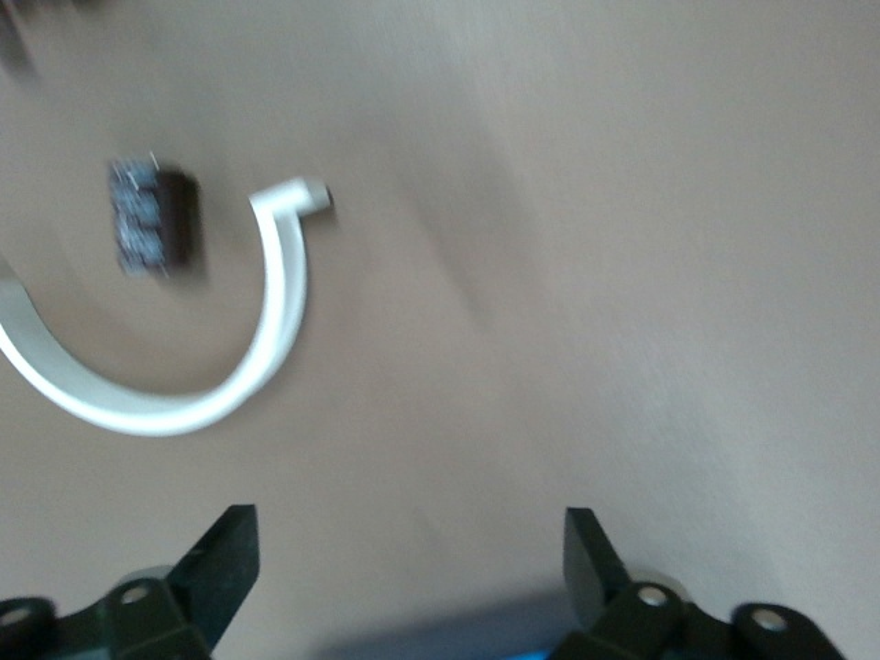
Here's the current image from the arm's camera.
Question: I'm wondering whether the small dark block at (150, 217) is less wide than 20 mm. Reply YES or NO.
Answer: NO

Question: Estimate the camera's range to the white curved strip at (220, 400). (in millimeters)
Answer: Close to 252 mm.

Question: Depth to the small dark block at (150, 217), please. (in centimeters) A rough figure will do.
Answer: Close to 23 cm.

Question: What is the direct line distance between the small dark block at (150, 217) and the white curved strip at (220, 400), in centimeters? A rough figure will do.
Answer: I'd say 9 cm.

